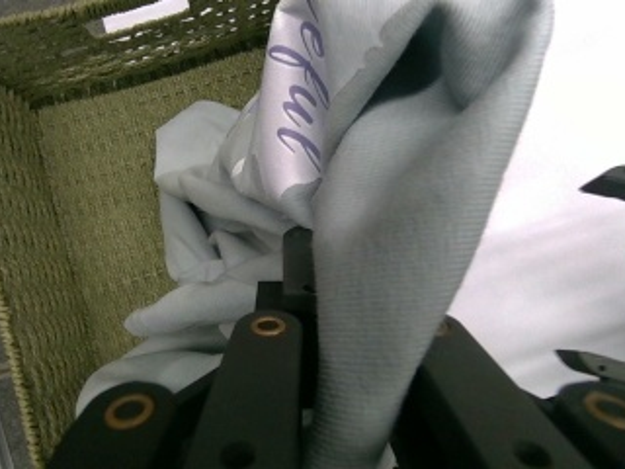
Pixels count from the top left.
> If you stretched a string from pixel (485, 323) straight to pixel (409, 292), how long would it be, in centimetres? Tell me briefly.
About 38.2 cm, straight-line.
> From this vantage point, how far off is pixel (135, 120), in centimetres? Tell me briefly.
Approximately 38.1 cm.
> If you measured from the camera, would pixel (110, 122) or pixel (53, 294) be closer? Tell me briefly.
Pixel (53, 294) sits closer.
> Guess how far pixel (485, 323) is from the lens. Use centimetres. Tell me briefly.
About 41.2 cm from the camera.
